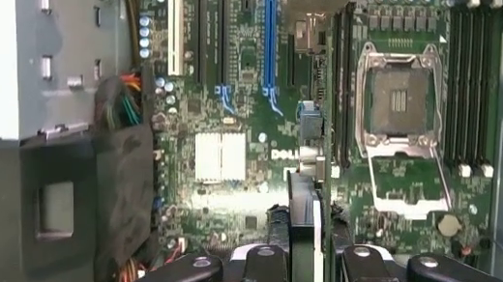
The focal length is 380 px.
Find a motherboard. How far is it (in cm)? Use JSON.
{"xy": [411, 56], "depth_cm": 33.5}
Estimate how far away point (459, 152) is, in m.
0.341
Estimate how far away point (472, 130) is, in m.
0.342
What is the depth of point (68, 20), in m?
0.239
